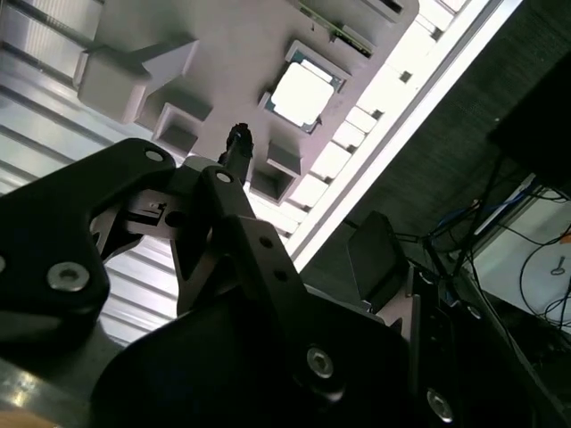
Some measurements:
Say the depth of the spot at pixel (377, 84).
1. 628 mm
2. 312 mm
2.
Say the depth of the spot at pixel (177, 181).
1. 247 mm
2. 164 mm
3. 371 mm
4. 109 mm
4.
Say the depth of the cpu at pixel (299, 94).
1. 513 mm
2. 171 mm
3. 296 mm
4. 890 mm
3.
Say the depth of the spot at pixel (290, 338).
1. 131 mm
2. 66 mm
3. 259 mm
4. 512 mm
2.
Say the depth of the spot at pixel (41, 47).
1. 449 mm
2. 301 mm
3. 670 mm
2.
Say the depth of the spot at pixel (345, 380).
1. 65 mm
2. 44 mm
1.
